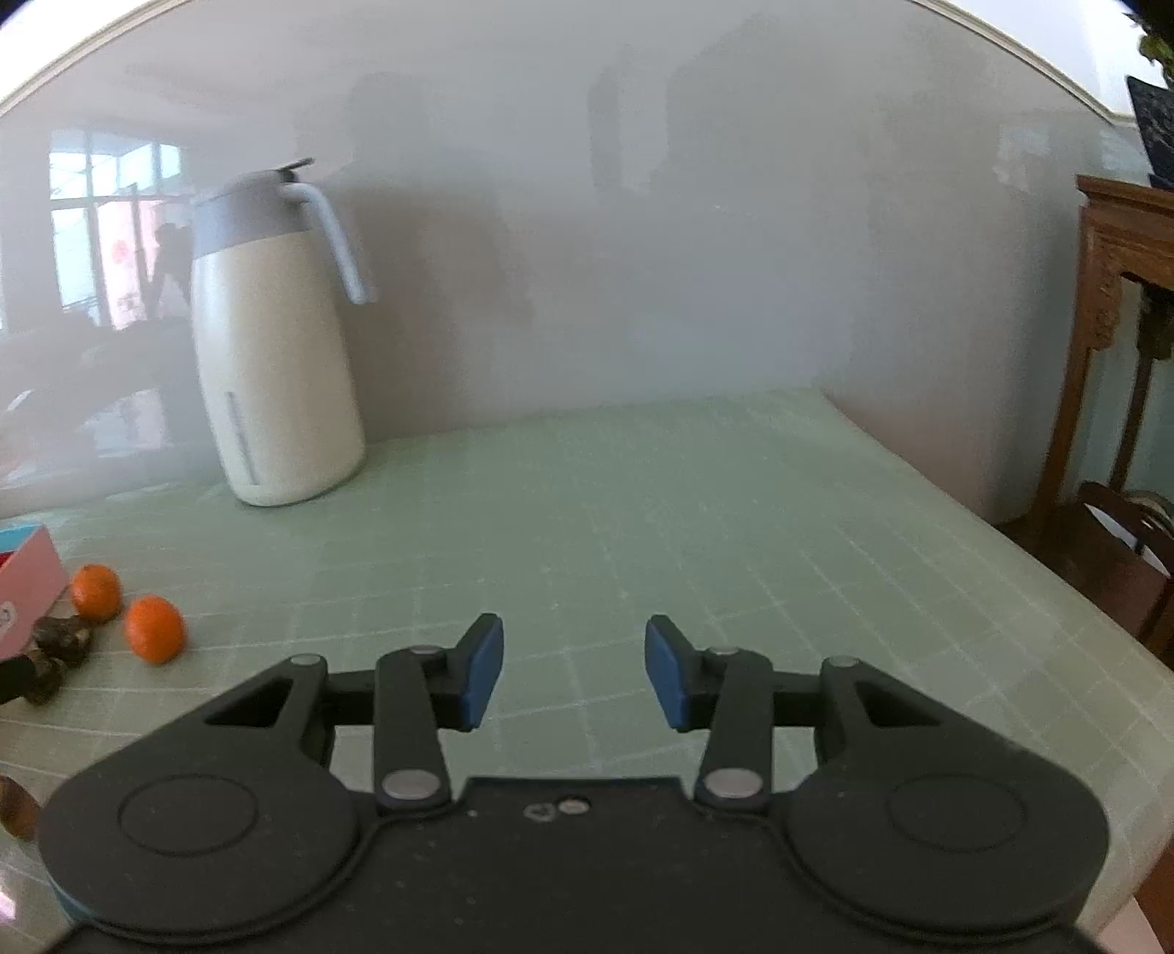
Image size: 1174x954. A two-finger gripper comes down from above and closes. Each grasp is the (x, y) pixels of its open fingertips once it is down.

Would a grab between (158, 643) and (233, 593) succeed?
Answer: No

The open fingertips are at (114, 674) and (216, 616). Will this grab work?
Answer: Yes

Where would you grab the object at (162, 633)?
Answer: [[125, 669], [200, 618]]

